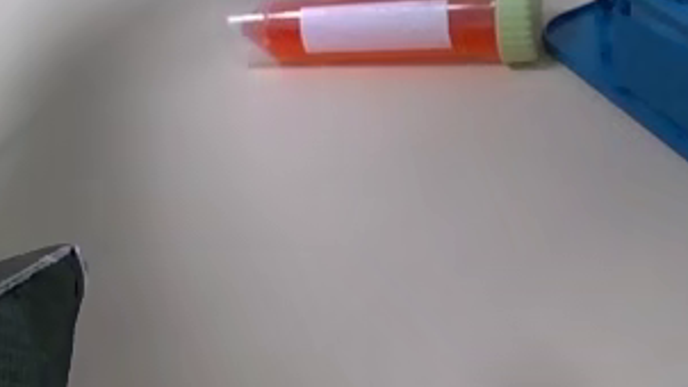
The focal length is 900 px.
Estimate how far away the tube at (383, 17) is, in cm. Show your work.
Actual size ≈ 11.4 cm
Endpoints: (231, 17), (543, 17)
Size in pixels = 543 - 231 = 312 px
Depth = focal length × actual size / size in pixels = 900 × 11.4 / 312 = 32.9 cm
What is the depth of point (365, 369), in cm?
22.0
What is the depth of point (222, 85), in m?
0.34
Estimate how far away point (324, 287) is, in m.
0.25
